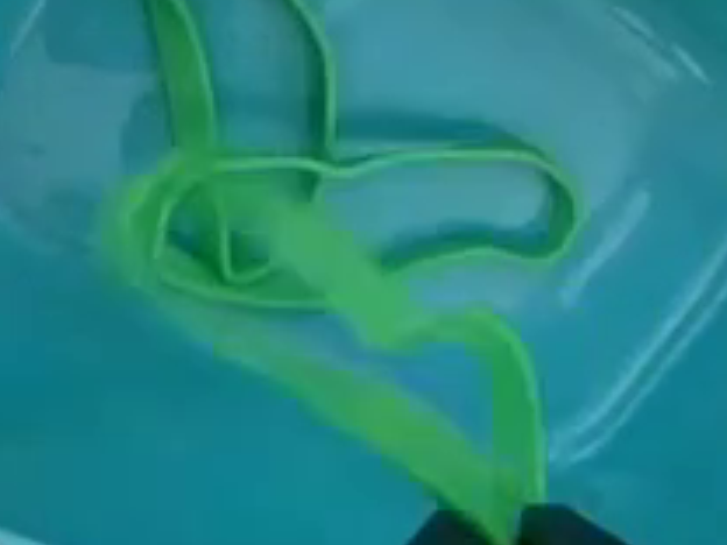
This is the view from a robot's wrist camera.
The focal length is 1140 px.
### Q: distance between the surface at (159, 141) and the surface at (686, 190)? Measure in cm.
That's roughly 9.2 cm.

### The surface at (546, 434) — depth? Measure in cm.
It's about 21.4 cm away.

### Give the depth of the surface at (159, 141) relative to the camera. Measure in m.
I'd estimate 0.172 m.

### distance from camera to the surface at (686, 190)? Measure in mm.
201 mm from the camera.

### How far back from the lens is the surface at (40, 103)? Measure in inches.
6.4 in.

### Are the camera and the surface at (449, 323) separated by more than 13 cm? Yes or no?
Yes.

